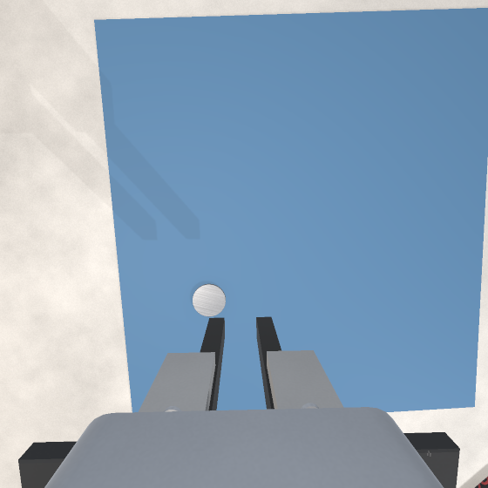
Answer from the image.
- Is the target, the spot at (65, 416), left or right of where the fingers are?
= left
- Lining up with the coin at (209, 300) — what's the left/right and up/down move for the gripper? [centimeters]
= 2.3 left, 0.2 up
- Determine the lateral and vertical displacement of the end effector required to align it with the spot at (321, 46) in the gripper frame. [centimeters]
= 5.6 right, 17.9 up
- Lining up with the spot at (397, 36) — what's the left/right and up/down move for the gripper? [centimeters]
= 10.8 right, 18.6 up
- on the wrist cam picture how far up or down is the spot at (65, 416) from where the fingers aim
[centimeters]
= 9.1 down
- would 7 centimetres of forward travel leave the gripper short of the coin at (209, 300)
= no
